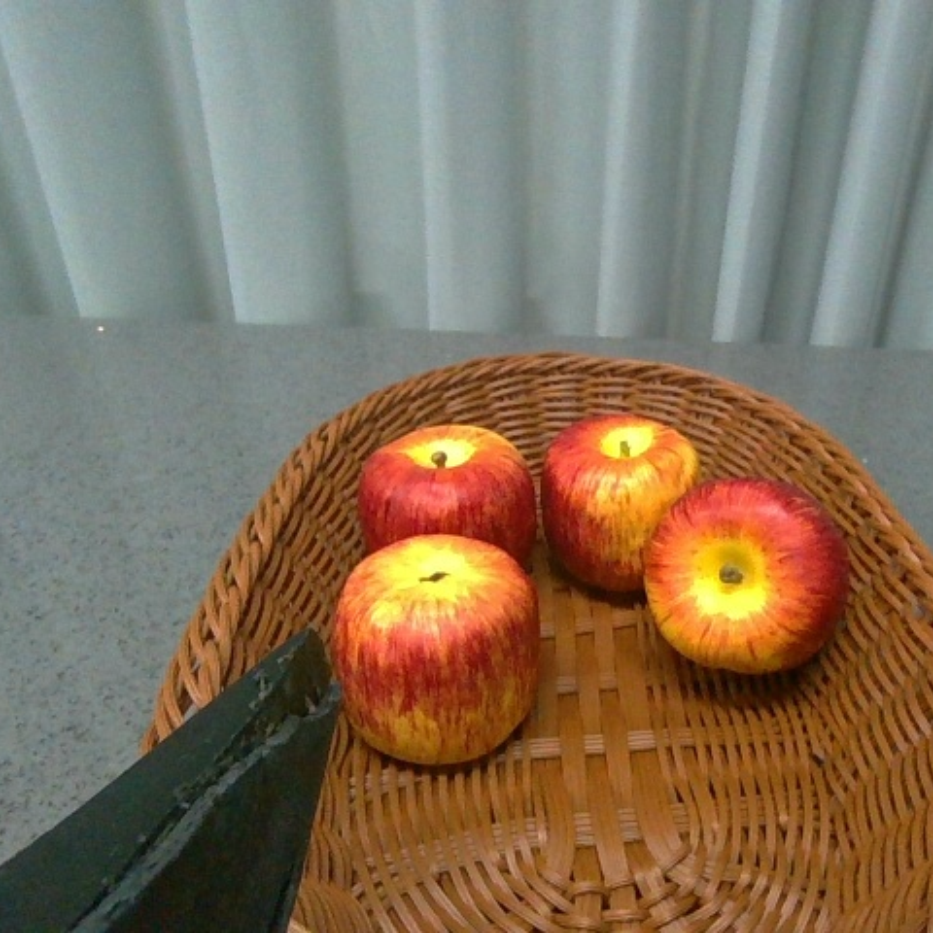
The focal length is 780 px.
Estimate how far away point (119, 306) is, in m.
0.665
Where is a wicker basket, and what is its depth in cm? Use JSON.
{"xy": [667, 795], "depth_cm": 25.0}
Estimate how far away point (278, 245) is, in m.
0.629
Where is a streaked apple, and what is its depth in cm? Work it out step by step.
Pixel: (749, 564)
Edges: (646, 575), (848, 575)
Span in the image = 848 - 646 = 202 px
Actual span: about 6.8 cm
Depth = focal length * actual span / span in the image = 780 * 6.8 / 202 = 26.3 cm
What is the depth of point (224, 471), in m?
0.443
